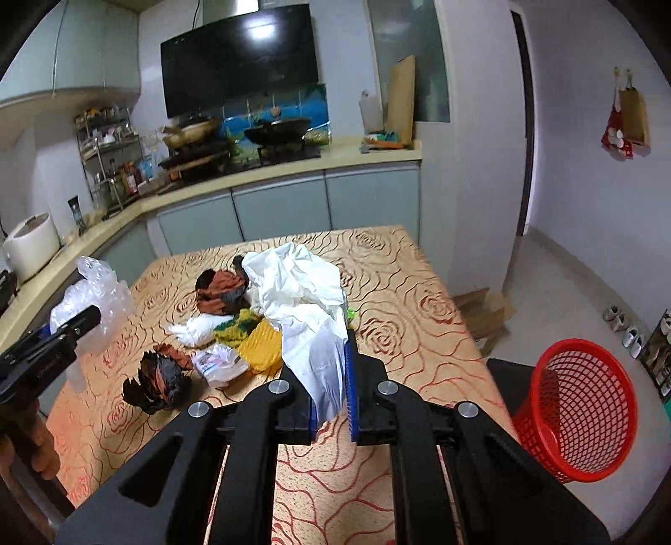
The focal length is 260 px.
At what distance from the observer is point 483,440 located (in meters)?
0.052

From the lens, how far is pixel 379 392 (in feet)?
0.255

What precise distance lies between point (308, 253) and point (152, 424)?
280 mm

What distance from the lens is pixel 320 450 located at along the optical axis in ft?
0.633

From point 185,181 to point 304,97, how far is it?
2.539ft

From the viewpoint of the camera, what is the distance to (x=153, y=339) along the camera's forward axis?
332mm

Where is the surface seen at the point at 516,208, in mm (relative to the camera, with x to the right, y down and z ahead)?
(683, -250, 766)

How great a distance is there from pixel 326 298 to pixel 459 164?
2.499ft

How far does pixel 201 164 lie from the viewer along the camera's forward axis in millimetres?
981

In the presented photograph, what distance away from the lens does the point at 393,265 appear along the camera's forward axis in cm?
43.1

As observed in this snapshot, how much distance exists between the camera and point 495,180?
0.701 meters

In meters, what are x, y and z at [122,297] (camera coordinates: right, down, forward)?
(-0.202, 0.022, 0.185)

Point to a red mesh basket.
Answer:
(581, 409)

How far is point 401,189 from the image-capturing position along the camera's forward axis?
0.976 meters

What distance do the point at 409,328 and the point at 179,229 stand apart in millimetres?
1007

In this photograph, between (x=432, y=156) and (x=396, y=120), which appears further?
(x=396, y=120)

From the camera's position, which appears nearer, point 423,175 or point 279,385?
point 279,385

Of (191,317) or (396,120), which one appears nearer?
(191,317)

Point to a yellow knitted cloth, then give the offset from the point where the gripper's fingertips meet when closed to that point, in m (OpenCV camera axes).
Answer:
[260, 340], offset (-0.088, 0.041, 0.166)
